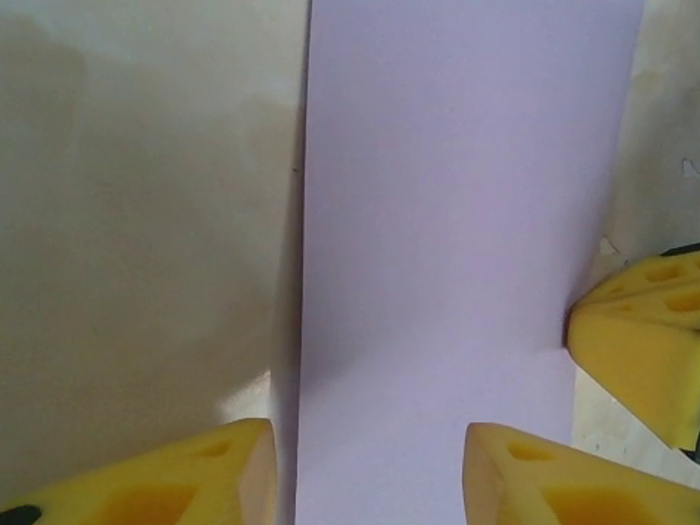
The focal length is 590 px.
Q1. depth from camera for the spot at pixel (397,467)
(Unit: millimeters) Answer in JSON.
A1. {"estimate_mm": 130}

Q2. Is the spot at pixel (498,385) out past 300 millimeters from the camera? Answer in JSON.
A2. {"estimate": false}

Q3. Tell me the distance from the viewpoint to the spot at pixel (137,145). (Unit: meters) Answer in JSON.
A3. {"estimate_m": 0.08}

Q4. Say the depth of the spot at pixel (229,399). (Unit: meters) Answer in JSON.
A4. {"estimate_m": 0.10}

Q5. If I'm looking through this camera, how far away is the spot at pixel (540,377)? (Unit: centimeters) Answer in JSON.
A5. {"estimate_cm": 16}

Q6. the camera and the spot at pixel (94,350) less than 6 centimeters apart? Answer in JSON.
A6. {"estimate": false}

